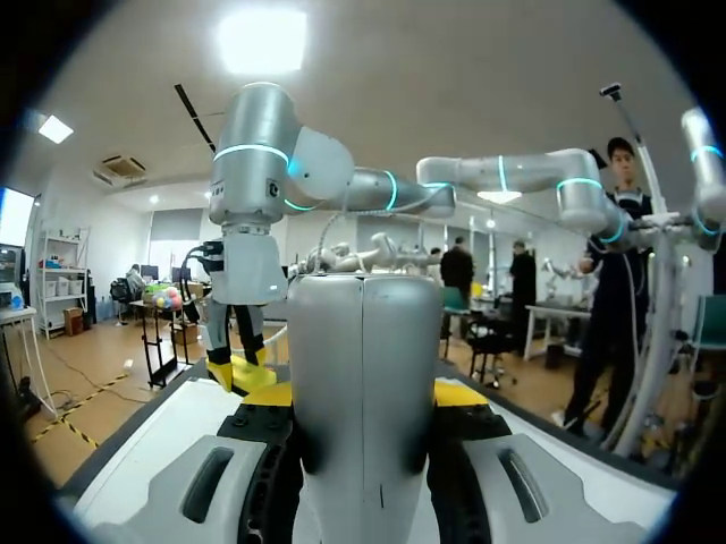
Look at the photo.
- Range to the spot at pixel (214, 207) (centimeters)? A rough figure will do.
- roughly 22 centimeters
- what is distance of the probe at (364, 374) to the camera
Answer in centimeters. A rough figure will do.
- roughly 7 centimeters
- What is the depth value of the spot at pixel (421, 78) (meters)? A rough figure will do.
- roughly 1.43 meters
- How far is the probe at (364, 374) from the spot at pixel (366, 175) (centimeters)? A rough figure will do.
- roughly 45 centimeters
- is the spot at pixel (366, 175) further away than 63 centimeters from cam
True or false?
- false
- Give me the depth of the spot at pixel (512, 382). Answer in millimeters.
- roughly 2042 millimeters
